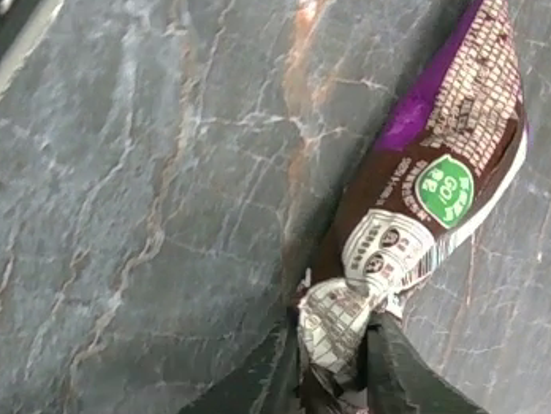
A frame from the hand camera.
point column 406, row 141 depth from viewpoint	6.2in
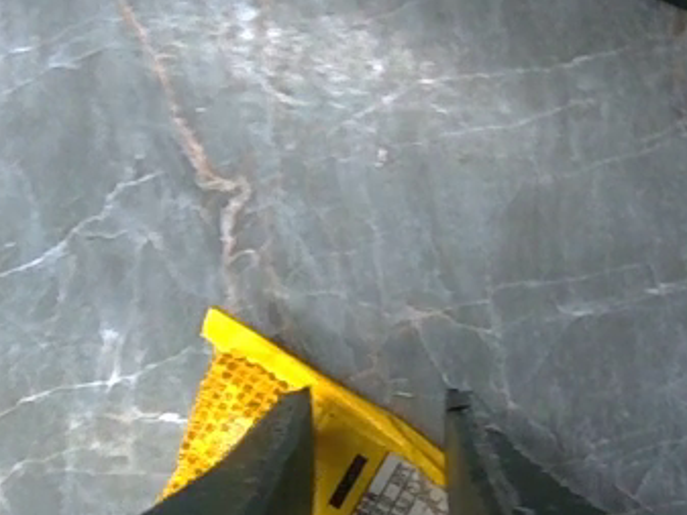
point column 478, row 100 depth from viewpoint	6.5in
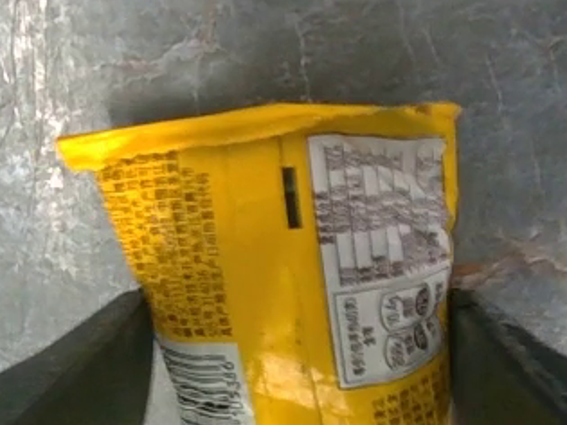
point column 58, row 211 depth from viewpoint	5.9in
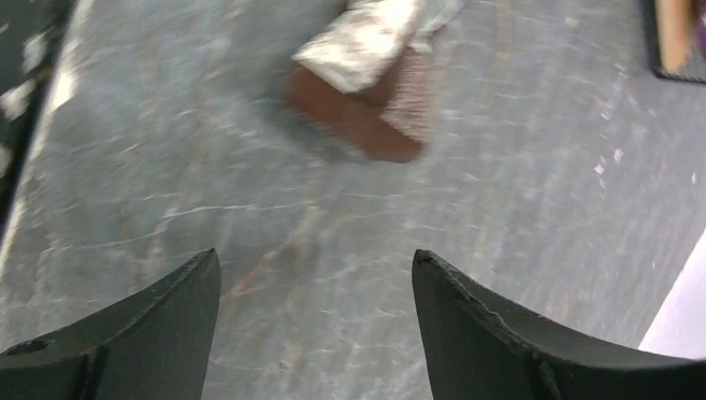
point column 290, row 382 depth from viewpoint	8.5in
